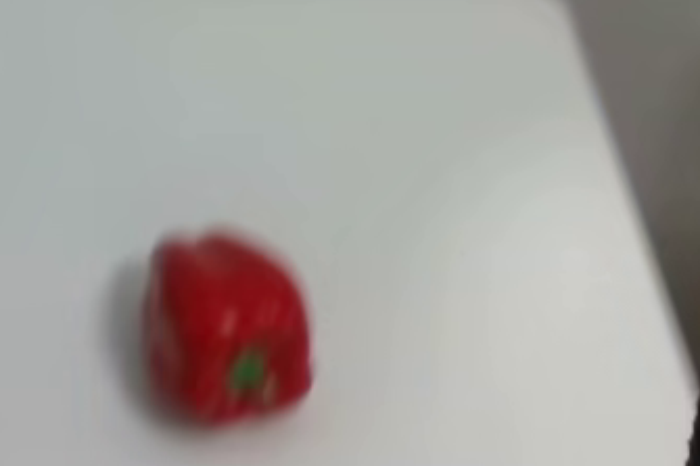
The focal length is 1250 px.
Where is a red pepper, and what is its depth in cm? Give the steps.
Position in the image: (226, 318)
Edges: (213, 232), (238, 417)
Span in the image = √((238 - 213)² + (417 - 232)²) = 187 px
Physical span ≈ 8.2 cm
Distance from the camera = focal length × physical span / span in the image = 1250 × 8.2 / 187 = 54.8 cm
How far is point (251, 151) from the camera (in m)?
0.664
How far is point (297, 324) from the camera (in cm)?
52.3
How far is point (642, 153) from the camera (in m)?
0.973
